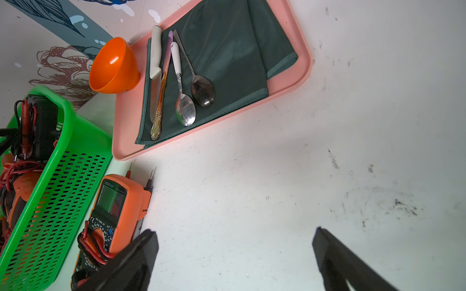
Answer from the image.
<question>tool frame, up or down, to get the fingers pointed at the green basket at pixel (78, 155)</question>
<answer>For pointing at the green basket at pixel (78, 155), the required vertical shift in the gripper's own frame is down.</answer>
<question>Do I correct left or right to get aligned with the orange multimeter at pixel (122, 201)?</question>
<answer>Should be left.</answer>
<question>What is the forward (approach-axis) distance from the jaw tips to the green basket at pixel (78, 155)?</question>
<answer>About 18.0 centimeters, forward only.</answer>
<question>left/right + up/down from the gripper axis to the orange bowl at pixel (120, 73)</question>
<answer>The alignment correction needed for the orange bowl at pixel (120, 73) in the gripper's own frame is 21.5 centimeters to the left and 6.2 centimeters up.</answer>
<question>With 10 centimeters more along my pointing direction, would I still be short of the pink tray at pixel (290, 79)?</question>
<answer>Yes</answer>
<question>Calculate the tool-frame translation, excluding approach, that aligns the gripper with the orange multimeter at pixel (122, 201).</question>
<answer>Move 16.4 centimeters to the left and 8.8 centimeters down.</answer>
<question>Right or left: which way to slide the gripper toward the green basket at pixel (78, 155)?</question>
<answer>left</answer>
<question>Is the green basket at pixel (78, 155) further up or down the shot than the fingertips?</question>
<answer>The green basket at pixel (78, 155) is further up in the shot.</answer>
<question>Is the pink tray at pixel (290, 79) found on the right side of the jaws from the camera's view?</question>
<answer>Yes</answer>
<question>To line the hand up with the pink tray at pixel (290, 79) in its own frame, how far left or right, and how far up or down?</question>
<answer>The alignment correction needed for the pink tray at pixel (290, 79) in gripper coordinates is 7.4 centimeters to the right and 6.2 centimeters up.</answer>
